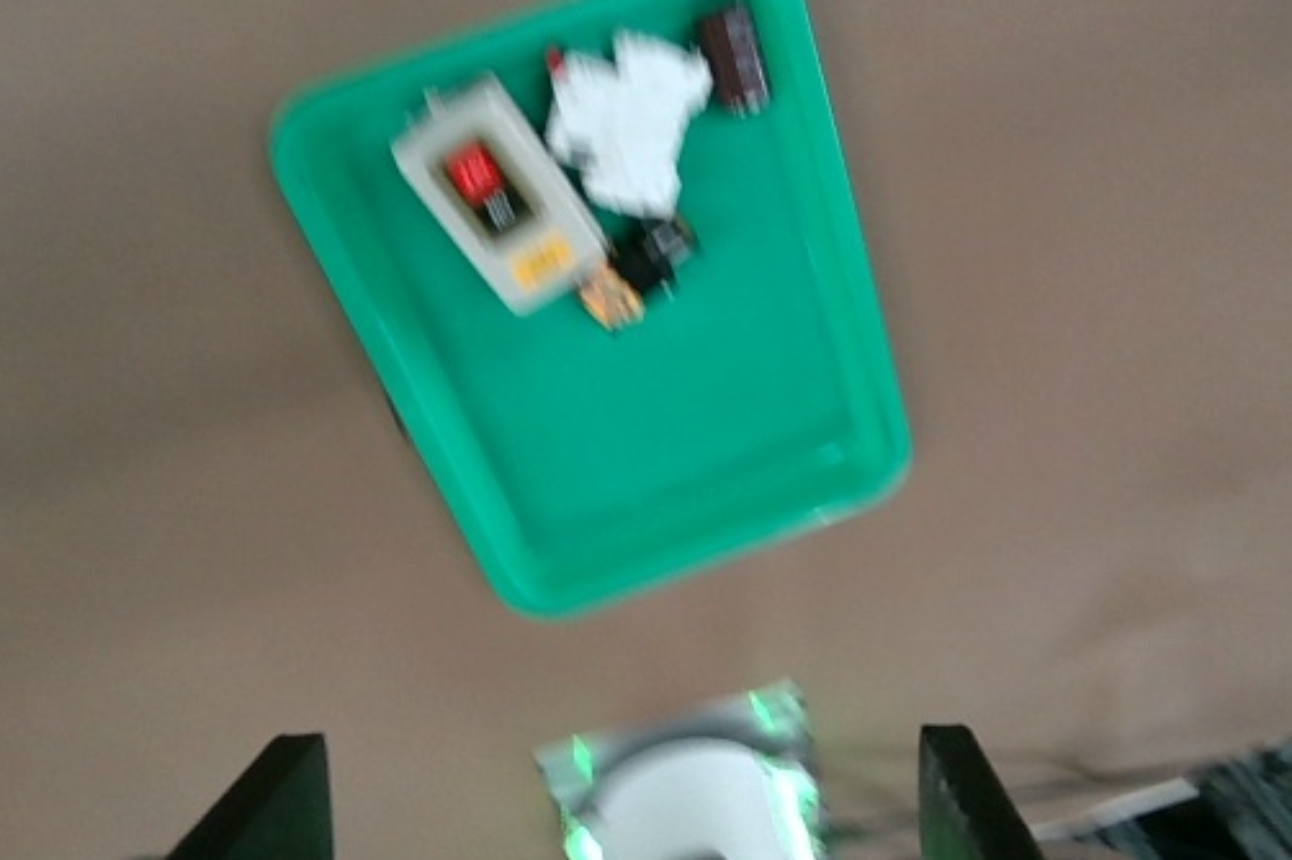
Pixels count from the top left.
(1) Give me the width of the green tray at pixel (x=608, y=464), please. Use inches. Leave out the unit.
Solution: 10.3
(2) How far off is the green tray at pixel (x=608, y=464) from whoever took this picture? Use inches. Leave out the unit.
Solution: 23.7
